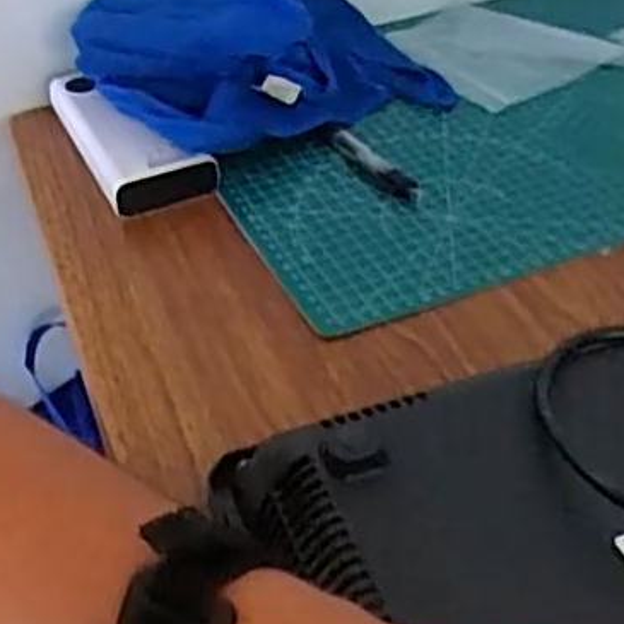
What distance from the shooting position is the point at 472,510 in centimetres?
37.5

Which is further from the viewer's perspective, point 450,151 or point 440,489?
point 450,151

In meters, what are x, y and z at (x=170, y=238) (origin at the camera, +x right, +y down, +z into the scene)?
(-0.083, -0.043, 0.591)

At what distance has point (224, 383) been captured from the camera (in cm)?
50.3

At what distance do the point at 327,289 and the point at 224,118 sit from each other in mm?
141

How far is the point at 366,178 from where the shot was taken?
0.614 m

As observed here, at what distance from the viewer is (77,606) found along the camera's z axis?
31.6 cm

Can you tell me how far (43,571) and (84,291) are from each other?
0.243 m

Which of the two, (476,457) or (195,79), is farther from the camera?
(195,79)

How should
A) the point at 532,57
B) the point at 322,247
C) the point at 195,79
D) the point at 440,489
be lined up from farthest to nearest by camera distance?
the point at 532,57 > the point at 195,79 > the point at 322,247 > the point at 440,489

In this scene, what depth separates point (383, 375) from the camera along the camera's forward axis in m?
0.510

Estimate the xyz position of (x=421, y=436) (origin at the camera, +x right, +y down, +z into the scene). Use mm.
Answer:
(42, 47, 403)

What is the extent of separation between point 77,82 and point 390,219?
9.41 inches

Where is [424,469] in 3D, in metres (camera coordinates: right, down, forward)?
(0.042, 0.058, 0.391)

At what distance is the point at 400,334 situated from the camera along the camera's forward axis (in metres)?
0.523

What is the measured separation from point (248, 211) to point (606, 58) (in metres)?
0.304

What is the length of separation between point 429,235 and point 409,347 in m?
0.090

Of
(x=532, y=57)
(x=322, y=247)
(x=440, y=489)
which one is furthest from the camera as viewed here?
(x=532, y=57)

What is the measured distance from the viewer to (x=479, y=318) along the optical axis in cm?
53.1

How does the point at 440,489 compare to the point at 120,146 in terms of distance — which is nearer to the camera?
the point at 440,489

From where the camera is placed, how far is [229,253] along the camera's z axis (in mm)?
577

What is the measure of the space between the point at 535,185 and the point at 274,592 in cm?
38.2

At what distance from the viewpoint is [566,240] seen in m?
0.588
